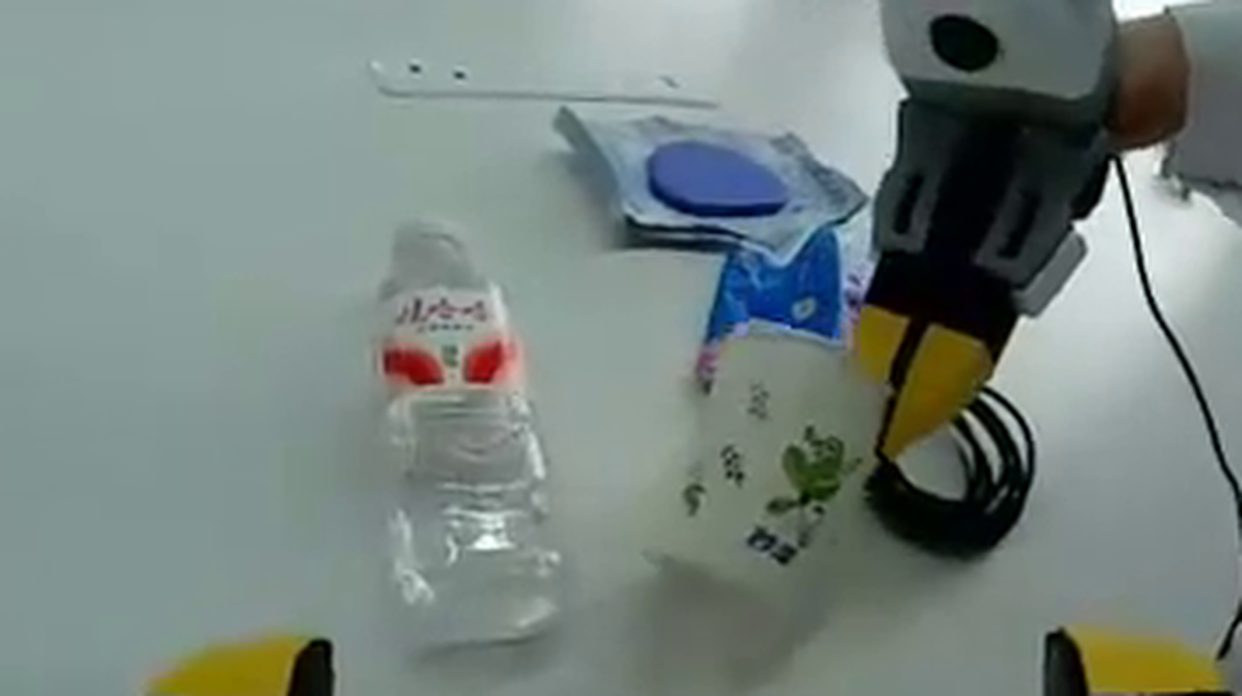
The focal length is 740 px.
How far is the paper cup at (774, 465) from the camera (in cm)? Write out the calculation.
True size ~ 8.1 cm
Opposite edges: (732, 583), (821, 340)
Size in the image = sqrt((821 - 732)**2 + (583 - 340)**2) = 259 px
Depth = focal length * true size / size in the image = 740 * 8.1 / 259 = 23.1 cm
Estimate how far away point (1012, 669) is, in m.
0.279
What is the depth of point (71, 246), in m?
0.256
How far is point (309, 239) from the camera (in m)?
0.324
